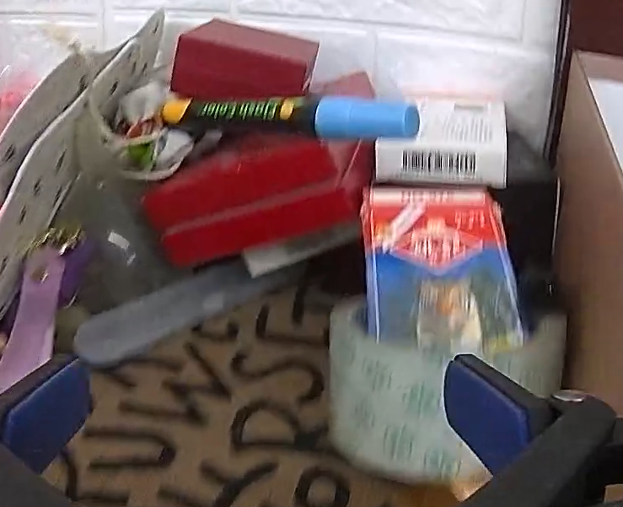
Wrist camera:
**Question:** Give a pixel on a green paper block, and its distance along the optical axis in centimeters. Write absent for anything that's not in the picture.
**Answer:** absent

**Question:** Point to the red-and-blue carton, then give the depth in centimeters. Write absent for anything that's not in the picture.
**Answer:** (438, 255), 26 cm

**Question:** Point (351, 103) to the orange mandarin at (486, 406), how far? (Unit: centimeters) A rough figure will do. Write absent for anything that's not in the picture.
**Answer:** absent

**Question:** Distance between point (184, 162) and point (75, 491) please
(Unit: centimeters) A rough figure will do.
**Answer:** 18 cm

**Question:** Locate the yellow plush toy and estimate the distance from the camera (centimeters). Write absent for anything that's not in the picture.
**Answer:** absent

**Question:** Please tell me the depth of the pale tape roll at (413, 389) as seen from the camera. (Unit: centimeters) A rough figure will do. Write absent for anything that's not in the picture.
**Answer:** 20 cm

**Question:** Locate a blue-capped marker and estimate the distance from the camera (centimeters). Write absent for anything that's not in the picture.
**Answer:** (297, 116), 27 cm

